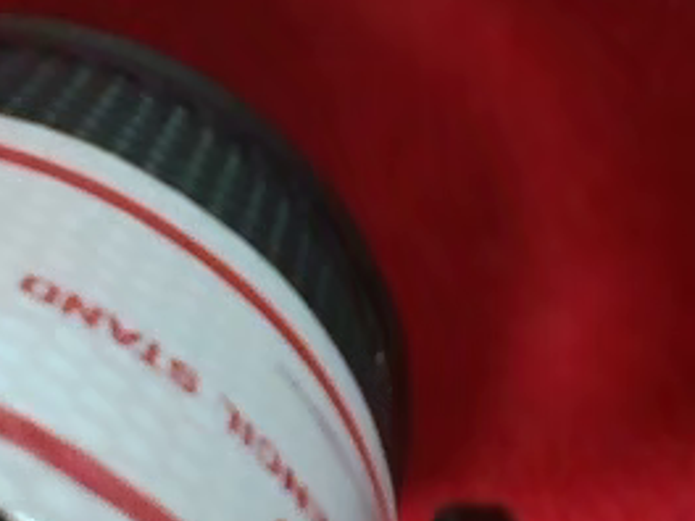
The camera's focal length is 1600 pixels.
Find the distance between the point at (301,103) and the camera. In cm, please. 17.4 cm
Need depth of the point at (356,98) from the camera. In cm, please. 17.3 cm
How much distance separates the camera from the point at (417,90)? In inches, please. 6.8 in
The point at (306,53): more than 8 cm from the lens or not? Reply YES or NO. YES
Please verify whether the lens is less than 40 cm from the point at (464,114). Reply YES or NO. YES
